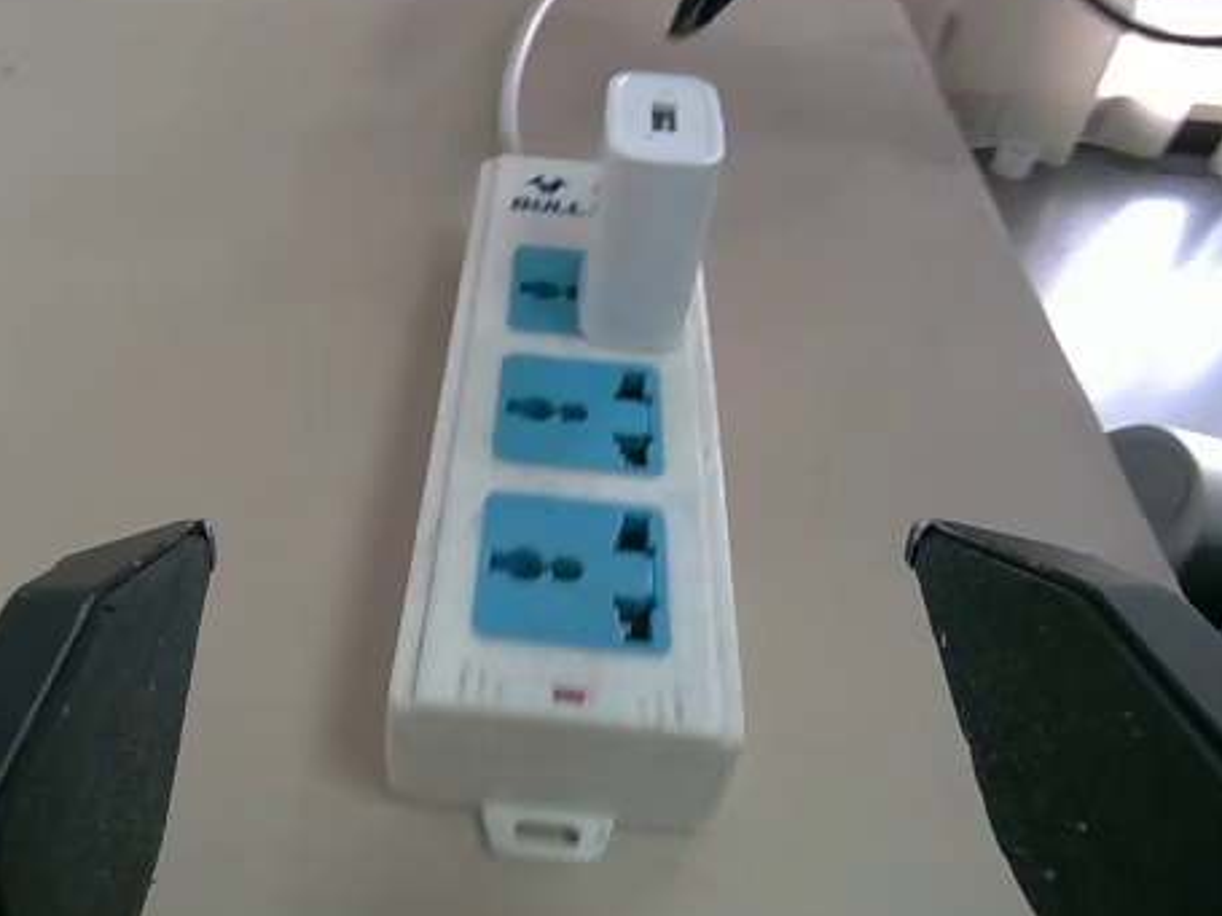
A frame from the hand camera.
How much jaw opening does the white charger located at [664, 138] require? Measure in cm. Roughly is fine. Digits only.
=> 2
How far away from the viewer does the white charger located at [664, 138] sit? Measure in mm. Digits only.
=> 196
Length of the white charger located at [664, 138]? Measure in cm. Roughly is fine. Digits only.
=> 5
